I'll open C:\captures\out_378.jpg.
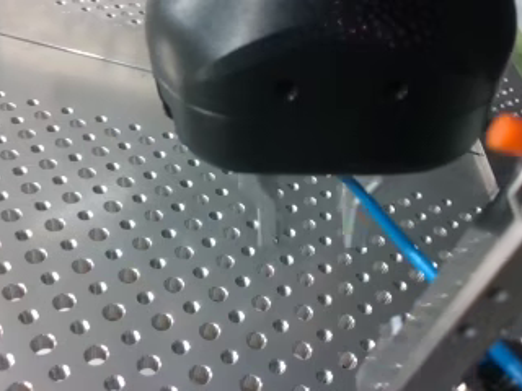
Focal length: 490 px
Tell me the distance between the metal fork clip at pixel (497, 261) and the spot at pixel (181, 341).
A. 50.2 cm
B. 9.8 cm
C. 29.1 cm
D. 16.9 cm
D. 16.9 cm
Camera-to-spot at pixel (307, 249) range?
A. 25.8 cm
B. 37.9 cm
A. 25.8 cm
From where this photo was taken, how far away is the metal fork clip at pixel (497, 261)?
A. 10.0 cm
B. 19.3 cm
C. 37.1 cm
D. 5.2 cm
D. 5.2 cm
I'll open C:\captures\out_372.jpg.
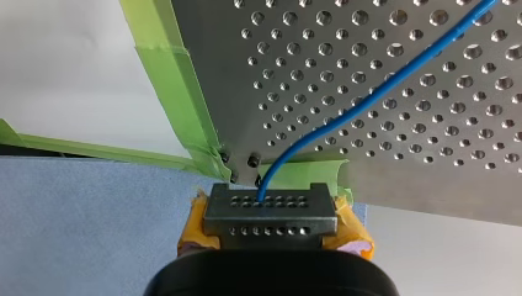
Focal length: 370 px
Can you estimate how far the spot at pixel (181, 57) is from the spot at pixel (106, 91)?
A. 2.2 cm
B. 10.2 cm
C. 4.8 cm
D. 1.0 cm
B. 10.2 cm
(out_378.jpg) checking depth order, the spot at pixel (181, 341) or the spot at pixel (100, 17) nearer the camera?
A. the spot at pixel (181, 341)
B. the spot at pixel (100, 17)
A. the spot at pixel (181, 341)
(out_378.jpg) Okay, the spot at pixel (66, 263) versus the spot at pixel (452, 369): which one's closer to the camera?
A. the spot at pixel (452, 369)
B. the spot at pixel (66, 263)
A. the spot at pixel (452, 369)
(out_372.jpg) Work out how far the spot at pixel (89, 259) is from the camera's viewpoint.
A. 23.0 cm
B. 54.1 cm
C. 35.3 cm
B. 54.1 cm
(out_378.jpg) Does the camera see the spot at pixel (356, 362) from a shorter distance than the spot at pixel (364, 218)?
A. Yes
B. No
A. Yes
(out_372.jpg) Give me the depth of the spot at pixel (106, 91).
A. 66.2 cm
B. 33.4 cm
B. 33.4 cm
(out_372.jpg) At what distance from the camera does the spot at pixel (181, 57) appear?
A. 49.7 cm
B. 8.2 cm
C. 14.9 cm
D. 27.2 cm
D. 27.2 cm
